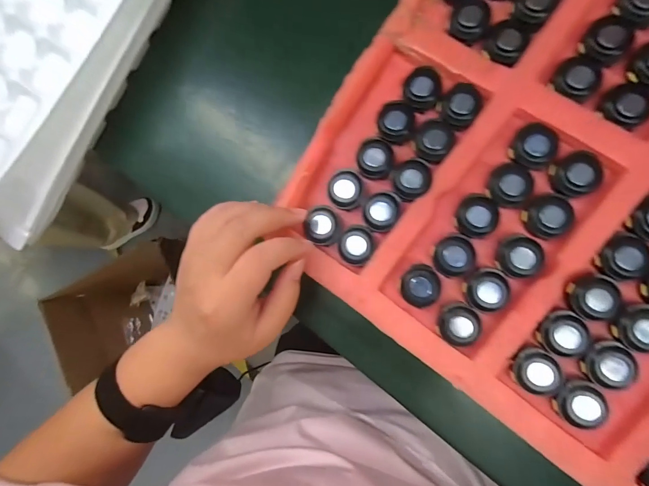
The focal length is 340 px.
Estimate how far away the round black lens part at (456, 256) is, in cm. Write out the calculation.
Endpoints: (433, 256), (475, 256)
Real size ≈ 3.1 cm
Size in pixels = 475 - 433 = 42 px
Distance = focal length · real size / size in pixels = 340 · 3.1 / 42 = 25.1 cm
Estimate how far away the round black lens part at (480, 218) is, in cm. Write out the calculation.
Endpoints: (455, 216), (499, 216)
Real size ≈ 3.1 cm
Size in pixels = 499 - 455 = 44 px
Distance = focal length · real size / size in pixels = 340 · 3.1 / 44 = 24.0 cm
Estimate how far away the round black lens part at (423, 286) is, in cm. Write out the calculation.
Endpoints: (420, 264), (420, 308)
Real size ≈ 3.2 cm
Size in pixels = 308 - 264 = 44 px
Distance = focal length · real size / size in pixels = 340 · 3.2 / 44 = 24.7 cm
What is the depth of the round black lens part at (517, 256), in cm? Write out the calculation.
Endpoints: (495, 256), (544, 256)
Real size ≈ 3.4 cm
Size in pixels = 544 - 495 = 49 px
Distance = focal length · real size / size in pixels = 340 · 3.4 / 49 = 23.6 cm
